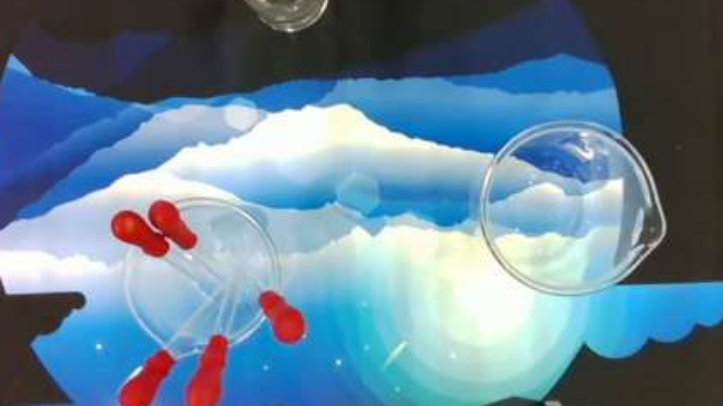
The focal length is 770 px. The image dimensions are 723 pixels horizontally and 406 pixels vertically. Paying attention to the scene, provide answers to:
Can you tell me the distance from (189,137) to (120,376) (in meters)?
0.142

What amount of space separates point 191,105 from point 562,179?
0.217 m

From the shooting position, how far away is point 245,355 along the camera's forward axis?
1.476ft

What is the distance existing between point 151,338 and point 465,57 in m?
0.242

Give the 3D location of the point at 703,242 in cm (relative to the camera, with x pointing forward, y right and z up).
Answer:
(43.8, 19.7, -2.3)

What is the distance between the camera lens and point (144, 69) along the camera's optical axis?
0.449m

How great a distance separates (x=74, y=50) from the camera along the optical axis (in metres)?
0.450

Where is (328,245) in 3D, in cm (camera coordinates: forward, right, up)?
(44.6, -1.9, -2.5)

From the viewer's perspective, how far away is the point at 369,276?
0.446 metres

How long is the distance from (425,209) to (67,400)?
0.762ft

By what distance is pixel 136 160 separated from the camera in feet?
1.478

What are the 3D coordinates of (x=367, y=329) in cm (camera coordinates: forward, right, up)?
(44.7, 0.3, -7.3)

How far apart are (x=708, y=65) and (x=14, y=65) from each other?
0.395 meters

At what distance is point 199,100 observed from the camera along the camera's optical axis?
44.8cm

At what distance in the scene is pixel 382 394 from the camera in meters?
0.447

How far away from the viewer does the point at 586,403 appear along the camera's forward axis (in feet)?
1.449

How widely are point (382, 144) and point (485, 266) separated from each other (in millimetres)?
92

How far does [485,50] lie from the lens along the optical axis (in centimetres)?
44.2
